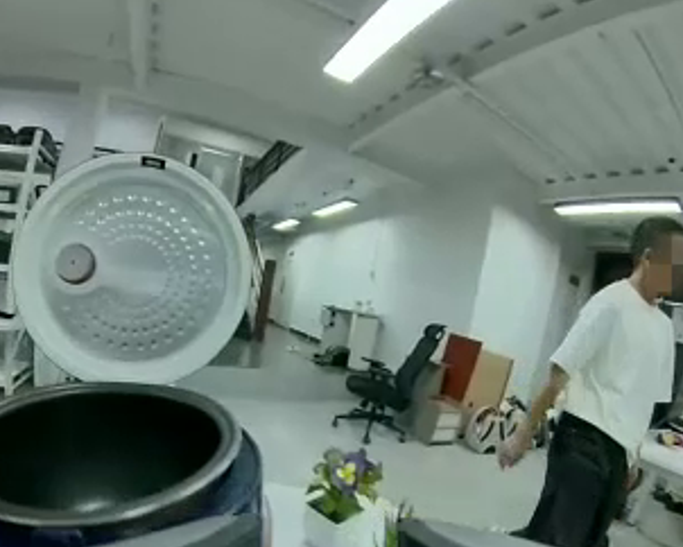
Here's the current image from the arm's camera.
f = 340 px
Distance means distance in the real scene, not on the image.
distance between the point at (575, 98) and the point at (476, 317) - 2.03 m.
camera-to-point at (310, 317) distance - 5.86 m.
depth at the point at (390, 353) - 4.00 m.
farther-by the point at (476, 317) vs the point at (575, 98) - 1.03 m.
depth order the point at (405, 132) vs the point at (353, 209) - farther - The point at (353, 209).
